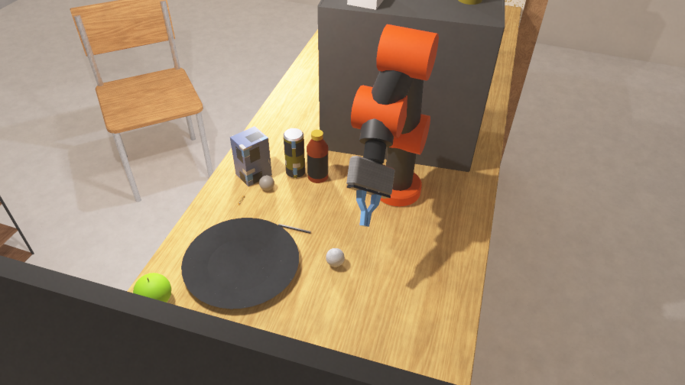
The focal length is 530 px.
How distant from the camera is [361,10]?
1230 mm

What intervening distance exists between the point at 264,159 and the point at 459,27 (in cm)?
58.2

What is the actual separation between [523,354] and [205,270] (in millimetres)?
1450

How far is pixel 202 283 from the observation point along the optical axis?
1172 mm

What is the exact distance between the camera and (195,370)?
0.504 m

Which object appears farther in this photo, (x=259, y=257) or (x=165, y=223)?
(x=165, y=223)

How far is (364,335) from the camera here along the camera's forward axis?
1096mm

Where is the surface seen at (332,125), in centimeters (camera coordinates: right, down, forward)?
(-2.8, -18.4, 146.5)

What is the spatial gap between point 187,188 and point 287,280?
5.755 feet

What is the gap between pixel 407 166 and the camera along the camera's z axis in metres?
1.309

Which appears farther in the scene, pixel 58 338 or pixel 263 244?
pixel 263 244

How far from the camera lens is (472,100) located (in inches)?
51.90

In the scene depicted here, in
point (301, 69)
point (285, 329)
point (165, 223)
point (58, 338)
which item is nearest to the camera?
point (58, 338)

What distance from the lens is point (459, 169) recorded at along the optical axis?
1472mm

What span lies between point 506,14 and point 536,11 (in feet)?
0.556

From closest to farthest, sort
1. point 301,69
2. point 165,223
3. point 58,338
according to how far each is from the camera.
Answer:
point 58,338 → point 301,69 → point 165,223

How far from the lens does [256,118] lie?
5.374 ft

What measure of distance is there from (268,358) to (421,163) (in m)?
1.105

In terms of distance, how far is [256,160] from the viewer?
1378 mm

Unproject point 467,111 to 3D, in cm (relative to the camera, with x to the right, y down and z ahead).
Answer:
(31.5, -20.5, 134.2)

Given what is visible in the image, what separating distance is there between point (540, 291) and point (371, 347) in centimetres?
150.4

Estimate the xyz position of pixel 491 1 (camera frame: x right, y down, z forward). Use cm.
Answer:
(35.8, -45.9, 127.8)

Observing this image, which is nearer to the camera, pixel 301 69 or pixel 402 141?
pixel 402 141
